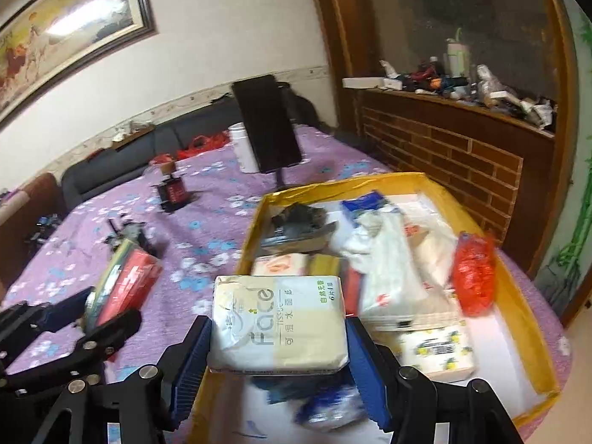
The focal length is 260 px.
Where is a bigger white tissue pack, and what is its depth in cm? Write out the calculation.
Pixel: (274, 325)
Edge pixels: (213, 325), (344, 325)
Size in the image = 344 - 213 = 131 px
Physical size ≈ 5.9 cm
Distance = focal length × physical size / size in the image = 260 × 5.9 / 131 = 11.7 cm
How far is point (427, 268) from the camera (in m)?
0.191
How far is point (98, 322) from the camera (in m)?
0.146
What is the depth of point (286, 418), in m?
0.154
